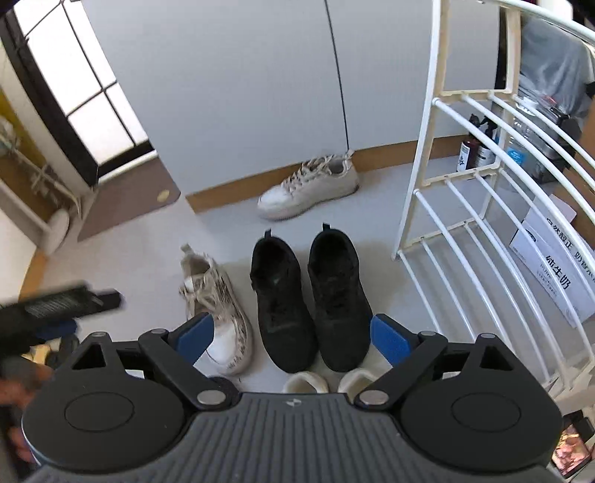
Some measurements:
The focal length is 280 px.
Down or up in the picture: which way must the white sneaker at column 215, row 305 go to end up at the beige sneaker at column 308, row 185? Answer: up
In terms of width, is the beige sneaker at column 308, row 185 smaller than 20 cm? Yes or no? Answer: yes
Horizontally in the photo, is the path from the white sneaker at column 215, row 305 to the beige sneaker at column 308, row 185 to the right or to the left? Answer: right
